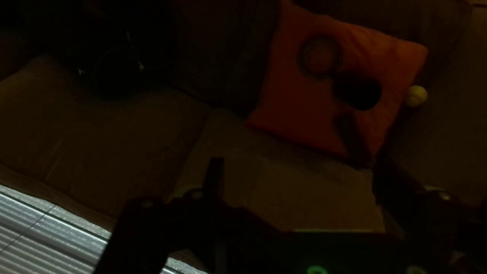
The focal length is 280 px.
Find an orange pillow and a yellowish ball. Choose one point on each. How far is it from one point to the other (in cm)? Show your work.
Orange pillow: at (294, 99), depth ~ 80.9 cm
Yellowish ball: at (417, 96), depth ~ 78.2 cm
Difference across the image ~ 33.9 cm
Depth difference = 80.9 - 78.2 = 2.7 cm
Total distance = sqrt(difference across the image**2 + depth difference**2) = sqrt(33.9**2 + 2.7**2) = 34.0 cm
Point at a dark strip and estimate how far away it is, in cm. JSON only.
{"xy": [352, 137], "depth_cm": 82.0}
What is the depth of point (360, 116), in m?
0.78
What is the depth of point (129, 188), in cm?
74.8
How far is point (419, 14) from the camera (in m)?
0.73
